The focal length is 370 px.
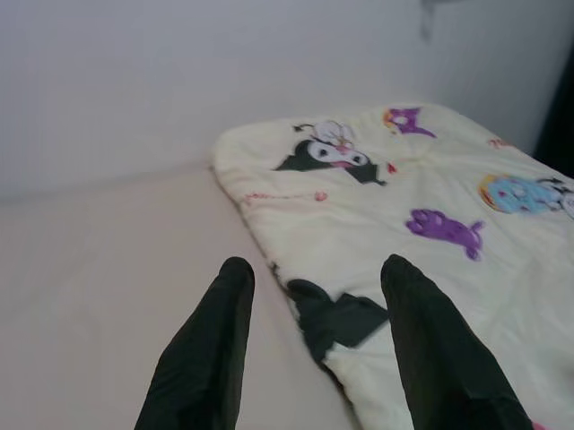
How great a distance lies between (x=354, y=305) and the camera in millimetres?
432

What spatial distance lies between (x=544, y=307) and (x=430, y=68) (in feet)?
2.280

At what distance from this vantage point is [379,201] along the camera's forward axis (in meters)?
0.605

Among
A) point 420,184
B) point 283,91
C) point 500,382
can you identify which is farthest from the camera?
point 283,91

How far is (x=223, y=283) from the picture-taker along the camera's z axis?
88 mm

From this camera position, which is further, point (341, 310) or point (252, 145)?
point (252, 145)

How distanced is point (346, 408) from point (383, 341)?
78mm

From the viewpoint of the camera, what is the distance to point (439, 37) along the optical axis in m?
0.886

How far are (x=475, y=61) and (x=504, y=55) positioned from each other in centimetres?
9.3

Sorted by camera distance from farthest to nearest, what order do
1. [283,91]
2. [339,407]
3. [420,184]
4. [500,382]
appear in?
1. [283,91]
2. [420,184]
3. [339,407]
4. [500,382]

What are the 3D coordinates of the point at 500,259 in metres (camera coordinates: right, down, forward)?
(0.285, 0.060, 0.495)

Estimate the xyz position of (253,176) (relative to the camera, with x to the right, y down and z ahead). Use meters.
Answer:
(-0.069, -0.073, 0.687)

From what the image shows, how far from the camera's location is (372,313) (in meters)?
0.419

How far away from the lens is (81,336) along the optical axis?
46.7 cm

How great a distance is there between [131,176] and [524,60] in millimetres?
1076

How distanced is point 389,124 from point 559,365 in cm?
60.4

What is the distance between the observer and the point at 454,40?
0.903 meters

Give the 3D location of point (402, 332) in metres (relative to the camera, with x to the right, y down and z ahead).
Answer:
(0.027, 0.028, 0.087)

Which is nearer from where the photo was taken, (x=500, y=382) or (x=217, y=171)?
(x=500, y=382)

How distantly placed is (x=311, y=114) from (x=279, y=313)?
21.51 inches

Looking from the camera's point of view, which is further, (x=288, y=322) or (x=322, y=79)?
(x=322, y=79)

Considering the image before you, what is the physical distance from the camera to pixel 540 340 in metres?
0.379

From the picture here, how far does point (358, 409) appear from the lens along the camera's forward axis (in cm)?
35.0
